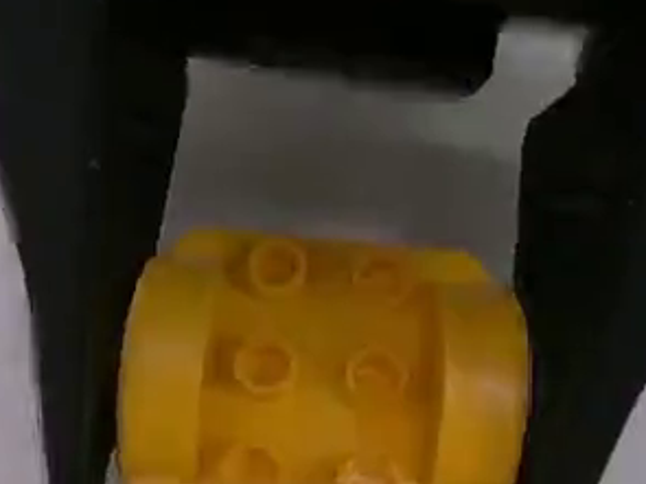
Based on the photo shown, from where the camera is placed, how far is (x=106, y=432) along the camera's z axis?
115mm

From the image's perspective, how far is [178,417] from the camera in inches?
3.84

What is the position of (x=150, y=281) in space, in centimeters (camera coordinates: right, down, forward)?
(-2.2, 0.5, 10.8)

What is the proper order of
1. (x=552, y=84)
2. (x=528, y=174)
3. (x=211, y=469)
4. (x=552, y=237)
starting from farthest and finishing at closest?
1. (x=552, y=84)
2. (x=528, y=174)
3. (x=552, y=237)
4. (x=211, y=469)

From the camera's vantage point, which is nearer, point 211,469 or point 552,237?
point 211,469

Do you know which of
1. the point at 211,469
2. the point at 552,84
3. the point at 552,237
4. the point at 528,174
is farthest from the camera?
the point at 552,84

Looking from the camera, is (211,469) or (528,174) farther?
(528,174)

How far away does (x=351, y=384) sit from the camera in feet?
0.329

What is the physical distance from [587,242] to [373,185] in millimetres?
60

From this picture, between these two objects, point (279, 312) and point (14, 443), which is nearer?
point (279, 312)

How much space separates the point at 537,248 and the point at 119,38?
71mm

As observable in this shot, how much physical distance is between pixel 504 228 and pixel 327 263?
65 mm

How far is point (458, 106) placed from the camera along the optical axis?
17.8cm

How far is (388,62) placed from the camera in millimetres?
138

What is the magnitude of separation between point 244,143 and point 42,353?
0.074 metres

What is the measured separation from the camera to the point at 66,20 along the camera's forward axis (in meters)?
0.095

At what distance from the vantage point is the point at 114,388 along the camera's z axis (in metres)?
0.117

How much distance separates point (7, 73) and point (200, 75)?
0.265ft

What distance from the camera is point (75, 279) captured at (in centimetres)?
10.3

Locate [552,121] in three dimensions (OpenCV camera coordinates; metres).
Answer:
(0.038, -0.020, 0.148)

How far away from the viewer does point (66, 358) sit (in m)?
0.106

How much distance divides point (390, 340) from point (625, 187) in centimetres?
3.3

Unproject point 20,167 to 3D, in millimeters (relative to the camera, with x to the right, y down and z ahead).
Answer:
(-36, -9, 99)
